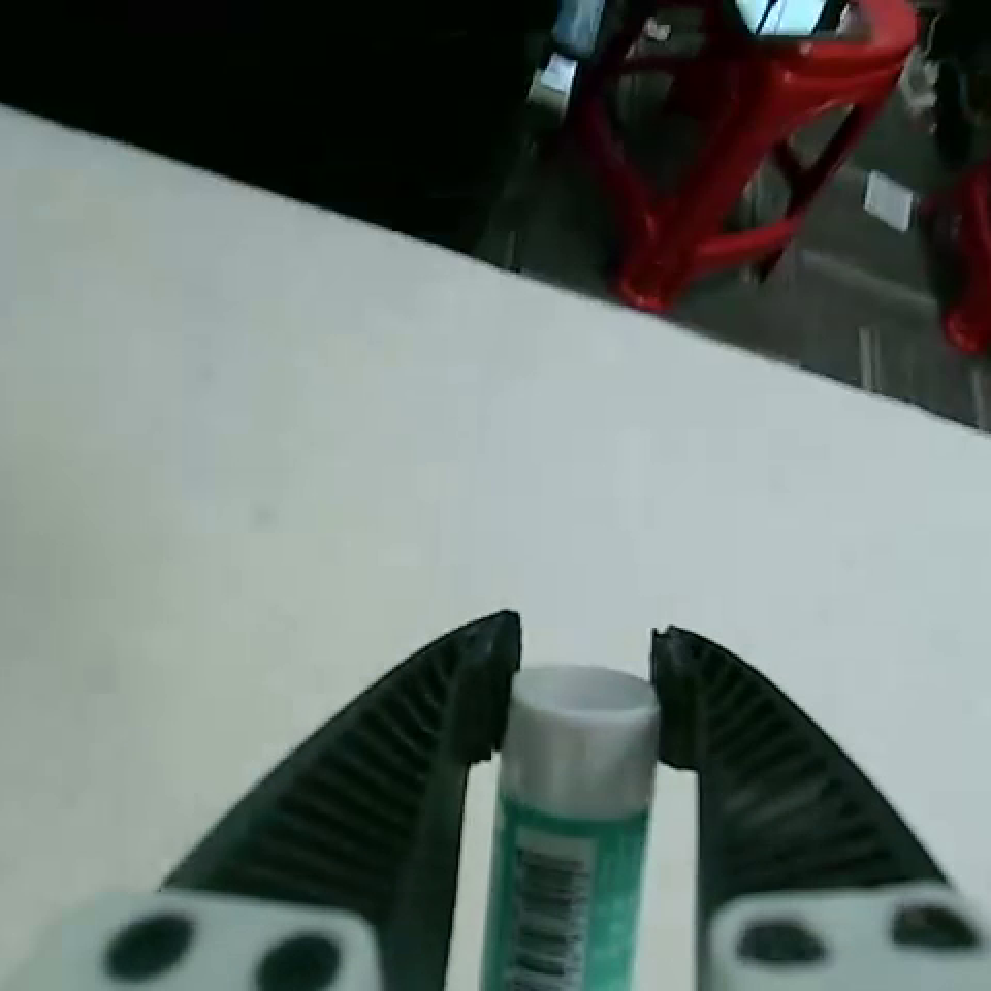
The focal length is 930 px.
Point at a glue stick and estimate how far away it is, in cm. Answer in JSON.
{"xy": [583, 723], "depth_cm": 11.8}
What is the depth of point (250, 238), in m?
0.40
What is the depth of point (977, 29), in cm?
209.9
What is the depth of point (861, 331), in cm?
169.1
